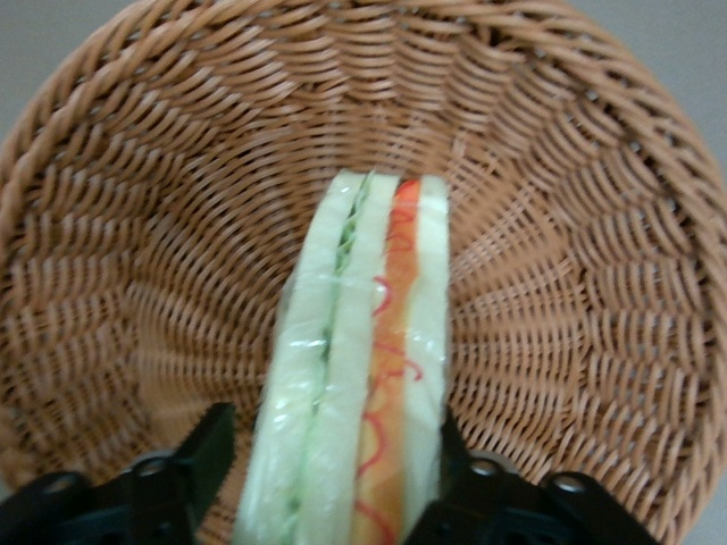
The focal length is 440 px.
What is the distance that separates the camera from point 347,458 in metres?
0.114

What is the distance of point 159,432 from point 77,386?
4.3 cm

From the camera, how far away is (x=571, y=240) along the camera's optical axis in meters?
0.192

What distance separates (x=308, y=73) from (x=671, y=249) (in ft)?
0.496

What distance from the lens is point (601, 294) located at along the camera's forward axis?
0.192m

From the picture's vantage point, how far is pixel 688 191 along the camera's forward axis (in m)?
0.146

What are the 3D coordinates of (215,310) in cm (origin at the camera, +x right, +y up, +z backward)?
(-7.0, -1.5, -20.4)

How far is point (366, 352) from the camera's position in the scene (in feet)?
0.425

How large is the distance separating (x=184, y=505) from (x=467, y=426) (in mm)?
148

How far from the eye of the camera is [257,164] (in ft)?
0.632

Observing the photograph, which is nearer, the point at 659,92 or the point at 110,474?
the point at 659,92

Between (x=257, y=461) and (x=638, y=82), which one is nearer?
(x=257, y=461)

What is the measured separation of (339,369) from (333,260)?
0.134 ft

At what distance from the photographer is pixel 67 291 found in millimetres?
187

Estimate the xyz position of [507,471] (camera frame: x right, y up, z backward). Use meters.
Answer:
(0.036, -0.049, -0.111)

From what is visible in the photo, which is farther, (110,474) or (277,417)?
(110,474)

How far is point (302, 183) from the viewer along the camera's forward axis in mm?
194

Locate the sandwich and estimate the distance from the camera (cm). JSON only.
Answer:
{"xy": [358, 375], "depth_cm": 12.6}
